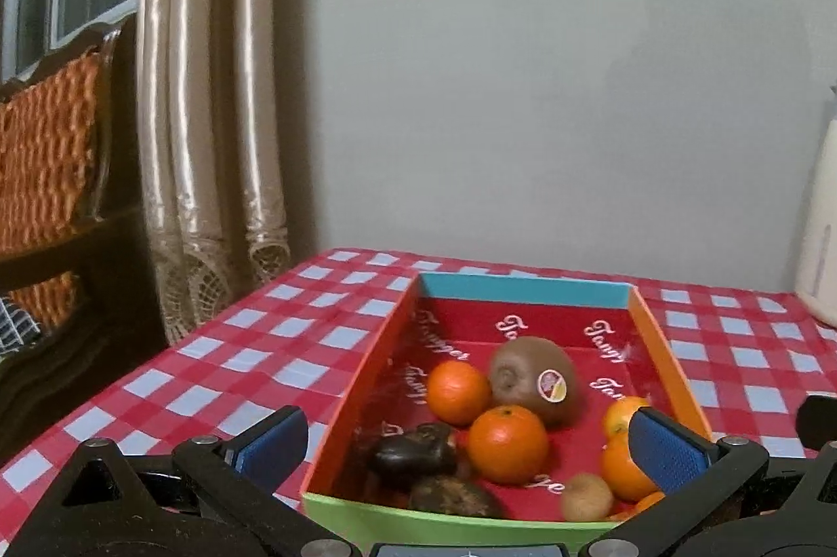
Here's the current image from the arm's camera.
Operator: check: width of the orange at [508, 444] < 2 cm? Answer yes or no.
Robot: no
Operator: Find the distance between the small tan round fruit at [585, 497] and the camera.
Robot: 20.5 cm
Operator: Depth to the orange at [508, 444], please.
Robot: 22.7 cm
